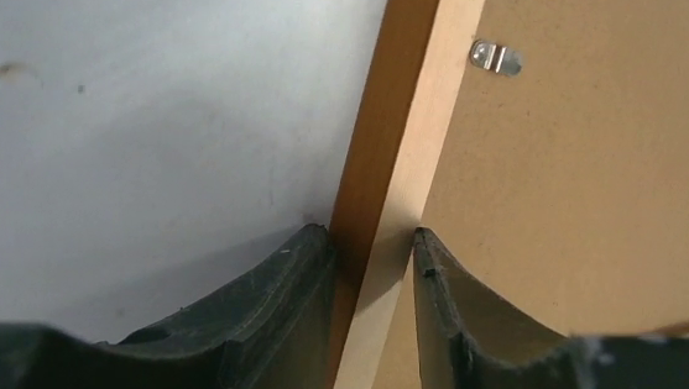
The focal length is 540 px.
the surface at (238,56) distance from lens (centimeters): 12.2
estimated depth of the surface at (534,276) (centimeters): 21.7
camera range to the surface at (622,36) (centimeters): 19.4
